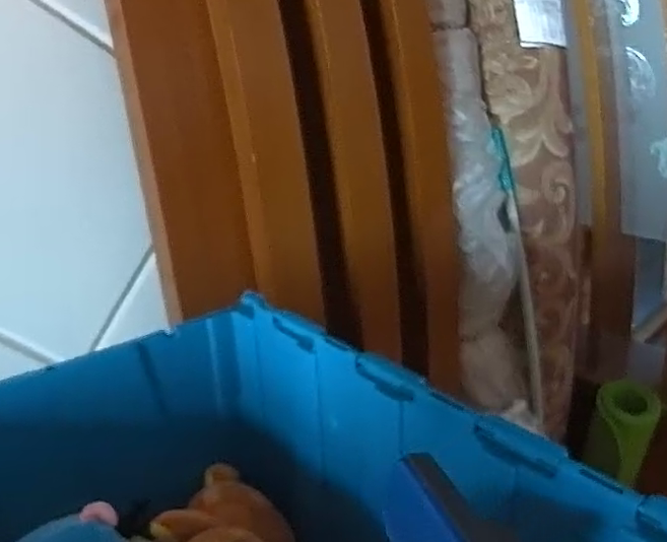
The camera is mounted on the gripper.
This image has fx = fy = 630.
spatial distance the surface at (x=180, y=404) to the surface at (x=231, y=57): 429 mm
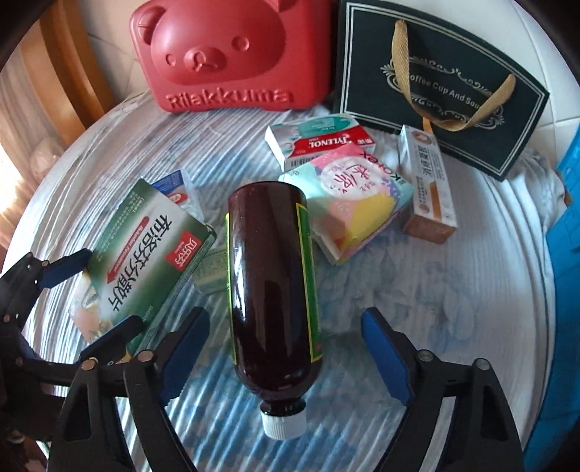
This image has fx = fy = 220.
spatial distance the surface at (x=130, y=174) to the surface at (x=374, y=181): 295 mm
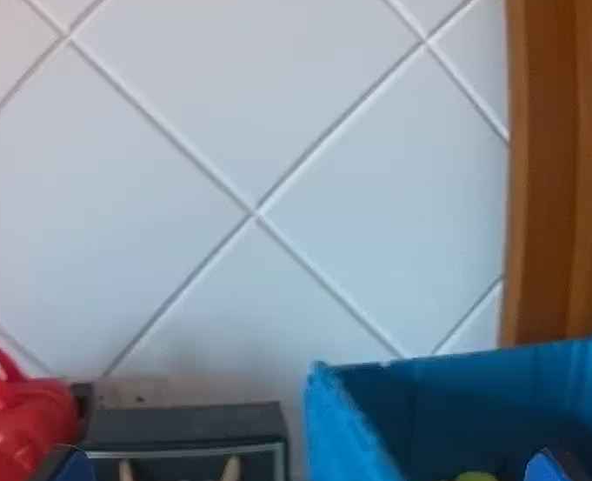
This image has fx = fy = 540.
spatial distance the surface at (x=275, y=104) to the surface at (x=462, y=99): 330 mm
